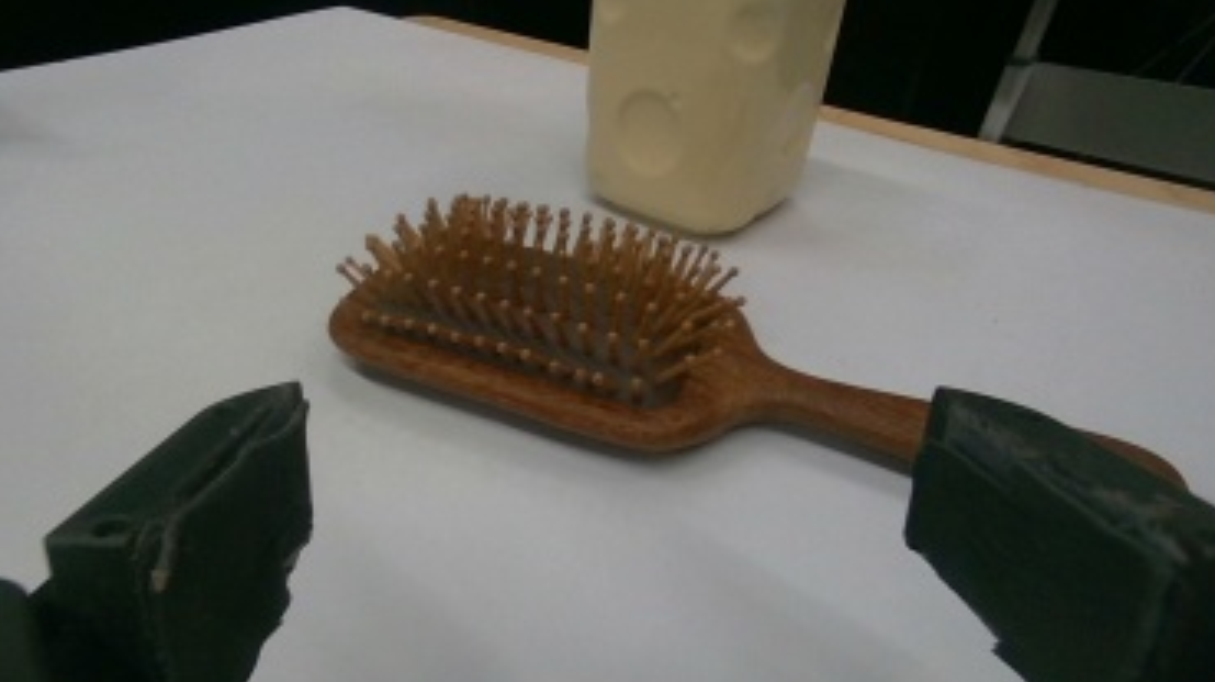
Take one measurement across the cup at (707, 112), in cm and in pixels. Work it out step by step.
True size ≈ 9.5 cm
Opposite edges: (591, 112), (818, 112)
Apparent size = 818 - 591 = 227 px
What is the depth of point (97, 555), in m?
0.061
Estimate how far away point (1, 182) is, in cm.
34.4
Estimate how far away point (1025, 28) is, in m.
1.365
